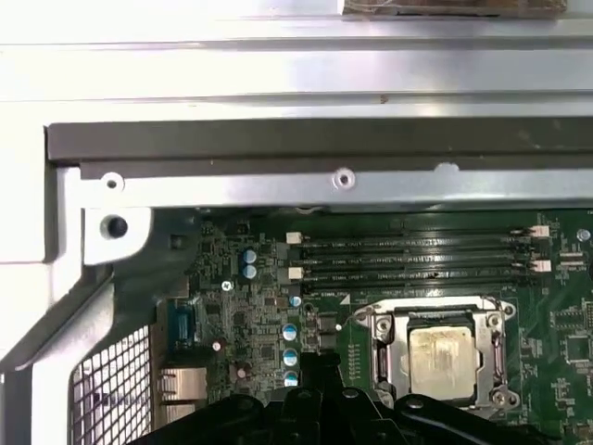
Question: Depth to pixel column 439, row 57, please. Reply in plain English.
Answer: The camera is 262 mm from pixel column 439, row 57.

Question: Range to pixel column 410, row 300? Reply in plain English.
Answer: About 227 mm from the camera.

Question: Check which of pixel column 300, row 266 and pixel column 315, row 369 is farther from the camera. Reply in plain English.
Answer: Pixel column 300, row 266 is the farther one.

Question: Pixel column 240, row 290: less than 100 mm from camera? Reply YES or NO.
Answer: NO

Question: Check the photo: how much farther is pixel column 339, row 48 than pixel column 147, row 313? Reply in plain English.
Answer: Roughly 76 mm.

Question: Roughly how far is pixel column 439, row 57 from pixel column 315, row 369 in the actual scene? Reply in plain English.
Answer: They're about 235 mm apart.

